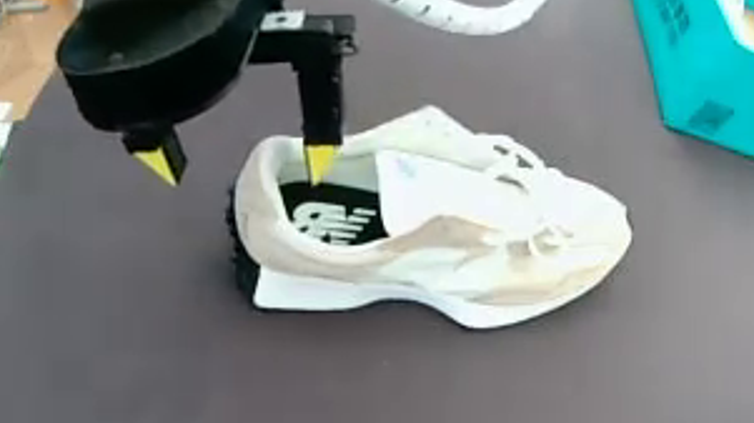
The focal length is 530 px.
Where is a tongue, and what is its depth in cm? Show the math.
Position in the image: (419, 188)
Endpoints: (382, 192), (520, 190)
Apparent span = sqrt((520 - 382)^2 + (192 - 190)^2) = 138 px
Physical span: about 8.8 cm
Distance from the camera = focal length * physical span / apparent span = 530 * 8.8 / 138 = 33.8 cm
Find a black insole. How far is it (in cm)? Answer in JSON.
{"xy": [336, 214], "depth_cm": 35.3}
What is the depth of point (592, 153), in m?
0.467
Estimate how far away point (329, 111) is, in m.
0.252
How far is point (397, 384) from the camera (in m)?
0.361
